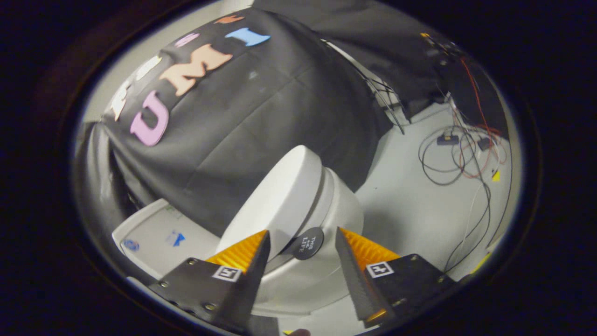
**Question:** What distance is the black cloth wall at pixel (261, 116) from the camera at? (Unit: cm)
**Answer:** 62.7cm

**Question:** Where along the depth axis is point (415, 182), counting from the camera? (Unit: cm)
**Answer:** 51.9cm

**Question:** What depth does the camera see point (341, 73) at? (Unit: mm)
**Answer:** 667mm

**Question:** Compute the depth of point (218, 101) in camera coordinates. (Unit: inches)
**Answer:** 22.3in

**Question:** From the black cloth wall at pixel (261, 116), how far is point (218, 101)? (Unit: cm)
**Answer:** 23.8cm

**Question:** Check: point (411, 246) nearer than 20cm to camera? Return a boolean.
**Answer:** false

